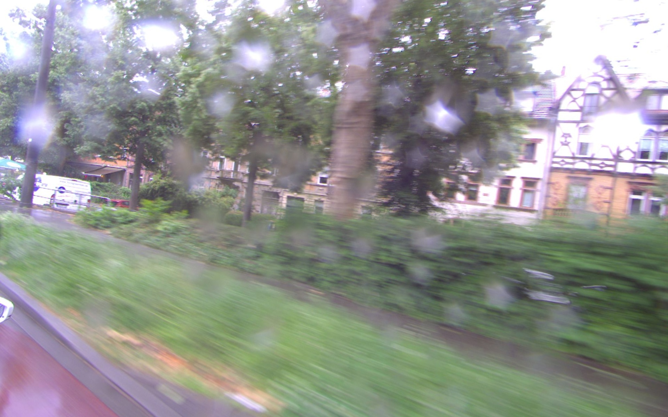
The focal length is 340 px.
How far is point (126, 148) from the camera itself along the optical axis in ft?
95.1

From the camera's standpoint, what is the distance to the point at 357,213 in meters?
6.81

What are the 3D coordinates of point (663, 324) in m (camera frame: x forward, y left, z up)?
(4.27, -4.08, -1.27)

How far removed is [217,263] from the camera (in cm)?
758

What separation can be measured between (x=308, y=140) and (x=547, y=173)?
60.3 ft

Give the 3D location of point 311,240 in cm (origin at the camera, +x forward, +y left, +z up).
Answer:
(661, 46, -42)

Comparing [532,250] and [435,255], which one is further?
[435,255]

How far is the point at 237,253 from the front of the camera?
25.0 ft

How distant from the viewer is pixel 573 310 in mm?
5348

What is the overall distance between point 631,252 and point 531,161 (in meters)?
25.1

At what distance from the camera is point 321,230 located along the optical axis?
21.6 ft

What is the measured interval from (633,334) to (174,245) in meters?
9.03

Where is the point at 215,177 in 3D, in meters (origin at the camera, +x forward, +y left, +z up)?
(39.85, 13.91, 4.48)

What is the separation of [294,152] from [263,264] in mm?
14740

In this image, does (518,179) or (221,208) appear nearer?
(518,179)

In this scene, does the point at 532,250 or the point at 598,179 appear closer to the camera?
the point at 532,250

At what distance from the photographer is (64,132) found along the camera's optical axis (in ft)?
95.5

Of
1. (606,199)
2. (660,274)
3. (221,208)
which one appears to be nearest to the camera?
(660,274)

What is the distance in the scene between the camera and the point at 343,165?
21.7 feet

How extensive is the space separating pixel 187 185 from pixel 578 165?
29.6 m

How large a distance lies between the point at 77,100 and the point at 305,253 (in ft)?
85.8

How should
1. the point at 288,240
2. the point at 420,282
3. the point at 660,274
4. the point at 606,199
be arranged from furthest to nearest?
the point at 606,199 → the point at 288,240 → the point at 420,282 → the point at 660,274

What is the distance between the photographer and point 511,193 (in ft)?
88.4
